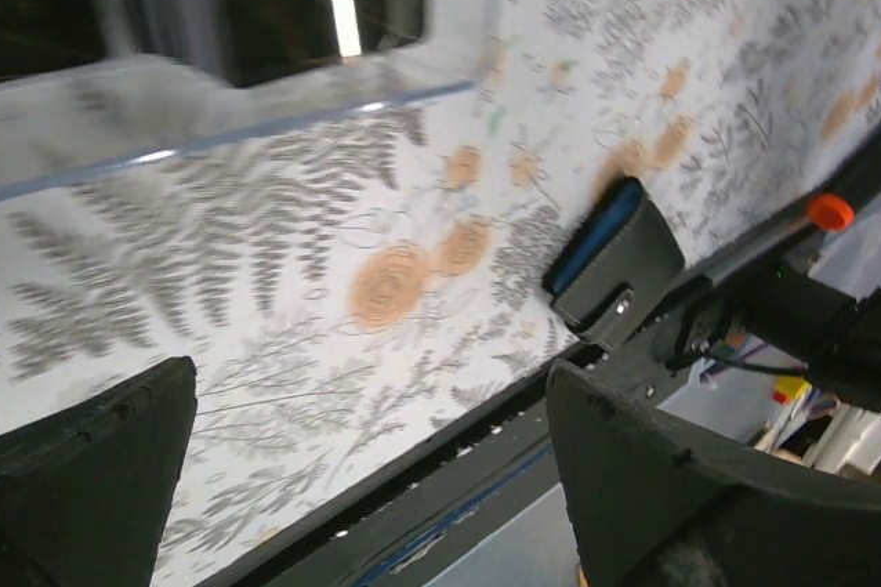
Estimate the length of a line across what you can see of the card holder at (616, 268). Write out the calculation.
Physical size ≈ 7.9 cm
Edges: (570, 329), (659, 212)
Apparent size = √((659 - 570)² + (329 - 212)²) = 147 px
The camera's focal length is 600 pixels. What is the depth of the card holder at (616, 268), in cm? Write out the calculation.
Depth = focal length · physical size / apparent size = 600 · 7.9 / 147 = 32.2 cm
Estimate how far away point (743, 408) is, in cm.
69.8
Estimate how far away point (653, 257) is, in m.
0.343
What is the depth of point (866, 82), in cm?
43.7
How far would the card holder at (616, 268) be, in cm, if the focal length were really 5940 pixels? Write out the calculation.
Depth = focal length · physical size / apparent size = 5940 · 7.9 / 147 = 319.2 cm
